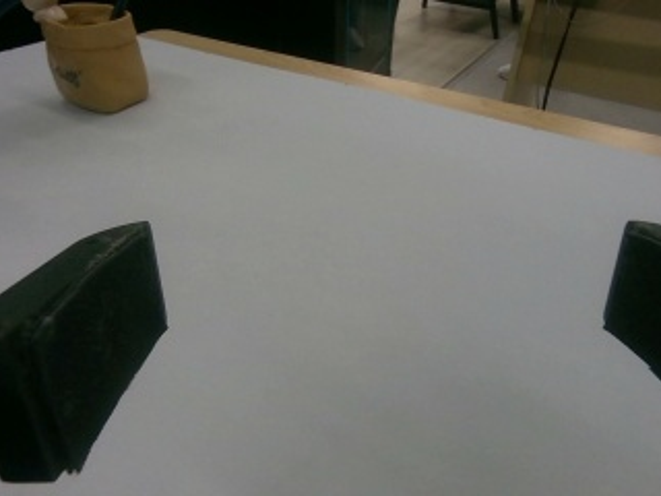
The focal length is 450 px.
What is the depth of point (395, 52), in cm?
282.2
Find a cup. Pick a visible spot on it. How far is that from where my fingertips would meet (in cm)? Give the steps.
Where the fingertips would meet: at (388, 274), depth: about 11.2 cm
Cup: at (98, 56), depth: about 38.5 cm
Ahead = object depth - fingertip depth = 38.5 - 11.2 = 27.3 cm
Right of the fingertips: about -22.8 cm
Down from the fingertips: about -17.1 cm
Straight-line distance = sqrt(ahead^2 + right^2 + down^2) = sqrt(27.3^2 + (-22.8)^2 + (-17.1)^2) = 39.5 cm
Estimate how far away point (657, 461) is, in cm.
18.1
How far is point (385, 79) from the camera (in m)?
0.562
